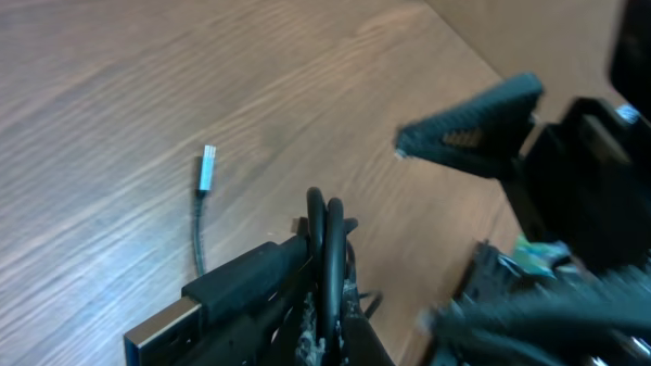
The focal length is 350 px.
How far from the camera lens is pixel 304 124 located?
47.3 centimetres

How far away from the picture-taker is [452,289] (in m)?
0.462

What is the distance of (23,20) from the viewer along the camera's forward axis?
0.377 meters

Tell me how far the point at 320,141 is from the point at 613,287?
0.386m

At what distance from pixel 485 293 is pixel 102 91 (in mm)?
509

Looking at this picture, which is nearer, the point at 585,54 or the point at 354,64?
the point at 354,64

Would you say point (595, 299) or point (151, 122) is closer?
point (595, 299)

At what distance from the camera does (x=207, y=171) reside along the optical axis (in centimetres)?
38.9

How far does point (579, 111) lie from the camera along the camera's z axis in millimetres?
174

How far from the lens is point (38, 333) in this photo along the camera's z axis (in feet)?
0.917

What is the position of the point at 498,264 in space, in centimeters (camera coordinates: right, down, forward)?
(23.7, 11.1, 47.5)

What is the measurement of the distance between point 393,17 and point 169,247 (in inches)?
22.35

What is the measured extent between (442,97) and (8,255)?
0.612m

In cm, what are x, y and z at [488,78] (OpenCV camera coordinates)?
(33.7, -21.5, 71.6)

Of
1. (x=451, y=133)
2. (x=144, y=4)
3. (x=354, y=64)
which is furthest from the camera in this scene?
(x=354, y=64)

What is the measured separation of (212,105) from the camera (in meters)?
0.427

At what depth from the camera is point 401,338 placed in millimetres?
403

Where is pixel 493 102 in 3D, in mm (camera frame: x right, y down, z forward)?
(87, -42, 180)

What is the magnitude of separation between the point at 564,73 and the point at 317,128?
0.525 meters

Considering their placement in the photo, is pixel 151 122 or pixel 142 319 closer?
pixel 142 319

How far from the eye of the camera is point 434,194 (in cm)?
51.8

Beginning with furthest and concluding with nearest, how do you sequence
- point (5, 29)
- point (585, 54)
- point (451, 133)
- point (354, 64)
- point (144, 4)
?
1. point (585, 54)
2. point (354, 64)
3. point (144, 4)
4. point (5, 29)
5. point (451, 133)

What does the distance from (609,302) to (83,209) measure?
38.2 cm
